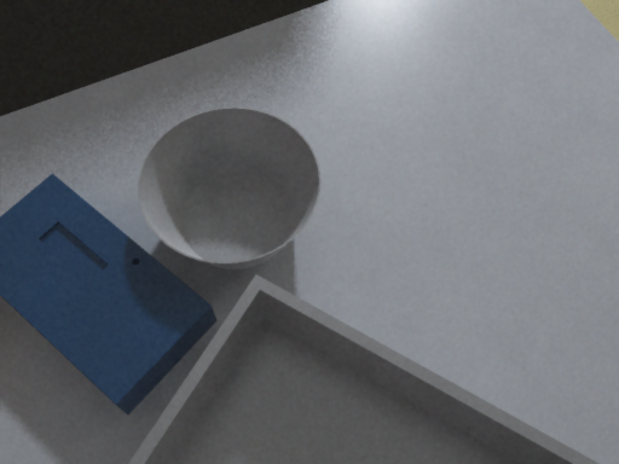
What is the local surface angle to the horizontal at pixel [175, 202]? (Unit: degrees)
69°
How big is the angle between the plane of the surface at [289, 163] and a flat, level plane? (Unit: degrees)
70°
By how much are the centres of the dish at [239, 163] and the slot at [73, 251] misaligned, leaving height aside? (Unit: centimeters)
12.0 centimeters
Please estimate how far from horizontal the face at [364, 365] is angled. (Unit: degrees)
90°
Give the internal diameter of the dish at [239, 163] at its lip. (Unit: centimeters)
12.7 centimeters
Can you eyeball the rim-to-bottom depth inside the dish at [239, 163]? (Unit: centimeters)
5.6 centimeters
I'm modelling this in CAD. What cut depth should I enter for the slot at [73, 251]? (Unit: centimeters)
0.3 centimeters
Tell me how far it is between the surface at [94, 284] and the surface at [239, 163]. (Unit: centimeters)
15.1 centimeters
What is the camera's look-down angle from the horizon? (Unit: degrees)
63°
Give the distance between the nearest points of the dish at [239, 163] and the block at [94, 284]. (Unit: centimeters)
1.5 centimeters
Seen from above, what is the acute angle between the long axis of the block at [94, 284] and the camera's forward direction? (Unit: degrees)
52°
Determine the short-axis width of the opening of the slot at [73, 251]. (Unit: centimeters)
1.9 centimeters
